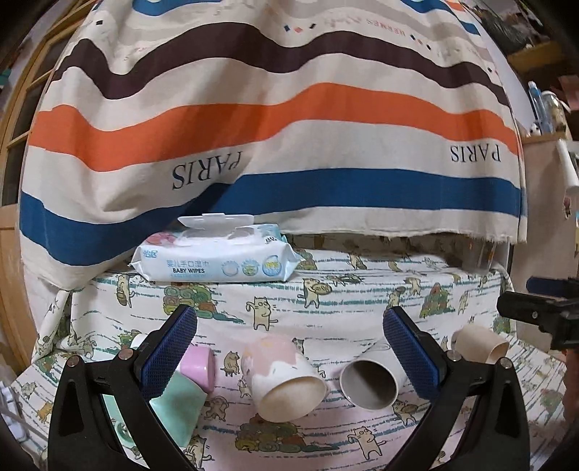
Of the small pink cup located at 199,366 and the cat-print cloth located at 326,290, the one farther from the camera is the cat-print cloth.
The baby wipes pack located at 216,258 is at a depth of 24.9 cm.
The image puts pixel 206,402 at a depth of 21.8 cm.
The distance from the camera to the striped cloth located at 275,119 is 31.9 cm.
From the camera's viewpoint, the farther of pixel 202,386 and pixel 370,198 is pixel 370,198.
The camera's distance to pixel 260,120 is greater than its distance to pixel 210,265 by 7.3 cm.
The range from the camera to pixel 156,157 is 20.9 cm.
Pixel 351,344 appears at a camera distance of 30.7 cm.
